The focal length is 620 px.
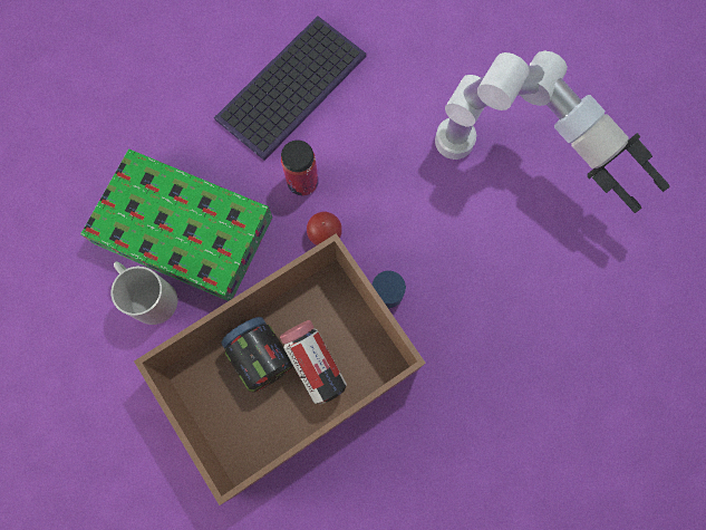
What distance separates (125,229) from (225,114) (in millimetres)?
293

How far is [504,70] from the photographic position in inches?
36.85

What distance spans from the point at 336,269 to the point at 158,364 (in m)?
0.347

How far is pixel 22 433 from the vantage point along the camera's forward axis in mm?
1076

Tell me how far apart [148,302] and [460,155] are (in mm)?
636

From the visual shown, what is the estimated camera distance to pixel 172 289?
111.5 centimetres

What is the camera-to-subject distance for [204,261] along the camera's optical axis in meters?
1.090

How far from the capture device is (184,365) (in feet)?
3.615

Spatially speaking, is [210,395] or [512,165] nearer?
[210,395]

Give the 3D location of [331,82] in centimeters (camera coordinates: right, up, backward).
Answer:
(-4.1, 35.9, -123.2)

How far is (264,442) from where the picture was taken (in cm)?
106.8

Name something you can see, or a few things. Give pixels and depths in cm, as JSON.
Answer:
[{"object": "keyboard", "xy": [290, 87], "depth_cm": 122.5}, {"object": "jar", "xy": [257, 354], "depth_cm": 101.8}, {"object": "cylinder", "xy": [389, 288], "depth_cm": 109.5}, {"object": "box", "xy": [179, 224], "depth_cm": 110.7}]

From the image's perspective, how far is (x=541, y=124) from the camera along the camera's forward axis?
122.4 cm

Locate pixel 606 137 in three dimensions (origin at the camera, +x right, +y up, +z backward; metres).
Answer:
(0.403, 0.202, -0.978)

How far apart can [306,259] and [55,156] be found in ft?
1.812

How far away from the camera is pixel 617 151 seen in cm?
97.9
